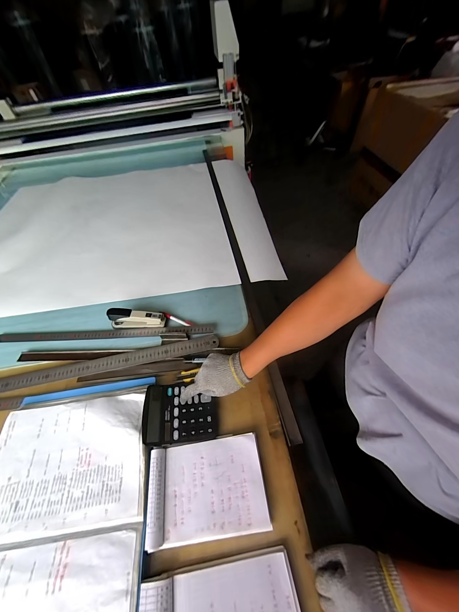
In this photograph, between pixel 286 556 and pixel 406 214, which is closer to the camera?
pixel 406 214

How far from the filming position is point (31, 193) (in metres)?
1.11

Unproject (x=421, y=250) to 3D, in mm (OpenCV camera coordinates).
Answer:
(185, -54, 224)

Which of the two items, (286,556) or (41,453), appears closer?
(286,556)

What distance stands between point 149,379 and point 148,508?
0.23m

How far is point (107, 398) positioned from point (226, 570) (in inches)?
14.33

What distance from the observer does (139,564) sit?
0.35 m

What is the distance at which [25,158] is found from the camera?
4.949 ft

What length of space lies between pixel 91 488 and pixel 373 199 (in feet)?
8.83

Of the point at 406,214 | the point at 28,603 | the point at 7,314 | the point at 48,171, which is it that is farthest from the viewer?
the point at 48,171

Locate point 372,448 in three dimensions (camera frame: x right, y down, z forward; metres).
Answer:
(0.232, 0.230, 0.375)

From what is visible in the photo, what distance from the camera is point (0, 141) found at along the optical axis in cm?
145.0

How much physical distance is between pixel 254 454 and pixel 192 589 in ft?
0.65

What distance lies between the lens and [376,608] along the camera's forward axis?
0.29 metres

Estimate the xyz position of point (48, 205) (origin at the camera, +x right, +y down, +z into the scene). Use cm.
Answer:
(-80.8, -45.1, 103.5)

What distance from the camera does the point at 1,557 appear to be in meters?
0.37

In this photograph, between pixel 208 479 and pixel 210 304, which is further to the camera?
pixel 210 304

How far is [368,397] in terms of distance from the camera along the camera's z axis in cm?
38.8

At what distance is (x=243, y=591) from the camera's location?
13.35 inches

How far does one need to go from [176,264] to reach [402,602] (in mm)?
822

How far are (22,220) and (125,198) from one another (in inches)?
16.91

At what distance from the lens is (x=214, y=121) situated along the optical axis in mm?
1400

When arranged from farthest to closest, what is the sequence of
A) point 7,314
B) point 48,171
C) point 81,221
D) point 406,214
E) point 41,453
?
1. point 48,171
2. point 81,221
3. point 7,314
4. point 41,453
5. point 406,214
